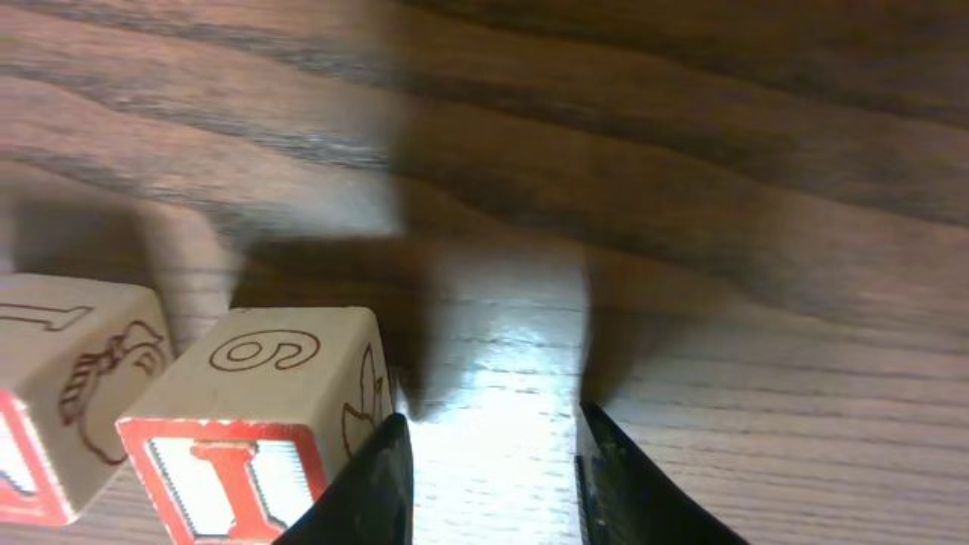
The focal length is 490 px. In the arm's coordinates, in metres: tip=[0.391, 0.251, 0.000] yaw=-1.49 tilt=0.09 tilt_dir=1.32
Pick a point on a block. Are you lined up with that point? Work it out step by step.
Block: at (85, 350)
Going straight down, the gripper lands at: (481, 423)
Error right in the picture ≈ -0.062 m
Error up in the picture ≈ 0.026 m
Picture right, in the arm's axes = (cos(yaw), sin(yaw)) = (cos(-1.49), sin(-1.49)) = (0.081, -0.997)
Picture up, in the arm's axes = (-sin(yaw), cos(yaw)) = (0.997, 0.081)
Move = error right × picture right + error up × picture up = -0.062 × (0.081, -0.997) + 0.026 × (0.997, 0.081) = (0.021, 0.064) m
New position = tip + move = (0.391, 0.251) + (0.021, 0.064) = (0.412, 0.315) m
Length of the move = √(0.021² + 0.064²) = 0.067 m
Lined up (within 0.02 m)? 0.067 ≥ 0.02, so no
